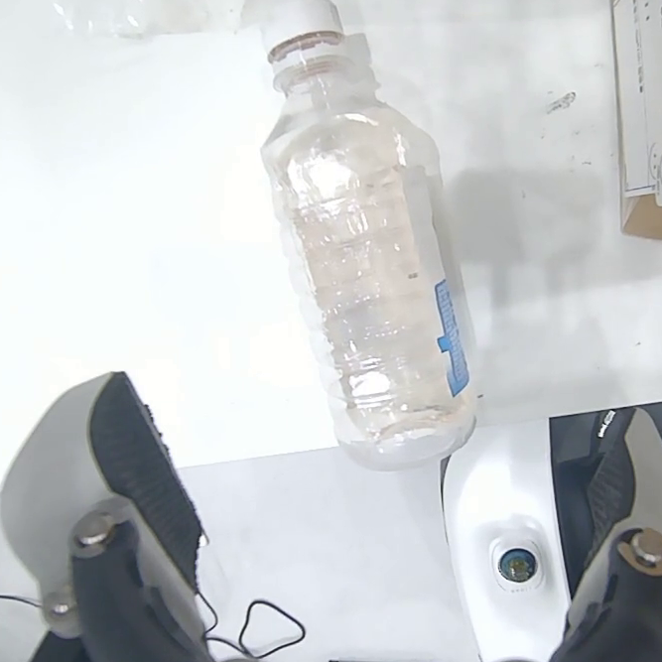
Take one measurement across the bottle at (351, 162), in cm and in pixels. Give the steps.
Physical size ≈ 17.8 cm
Edge pixels: (312, 0), (425, 461)
Apparent size = √((425 − 312)² + (461 − 0)²) = 475 px
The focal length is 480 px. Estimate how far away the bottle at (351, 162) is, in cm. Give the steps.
Distance from the camera = focal length × physical size ÷ apparent size = 480 × 17.8 ÷ 475 = 18.0 cm
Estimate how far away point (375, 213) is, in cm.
17.3
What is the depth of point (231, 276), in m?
0.242
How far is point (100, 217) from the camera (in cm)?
23.7
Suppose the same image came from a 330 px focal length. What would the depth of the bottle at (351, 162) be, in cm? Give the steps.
Distance from the camera = focal length × physical size ÷ apparent size = 330 × 17.8 ÷ 475 = 12.4 cm
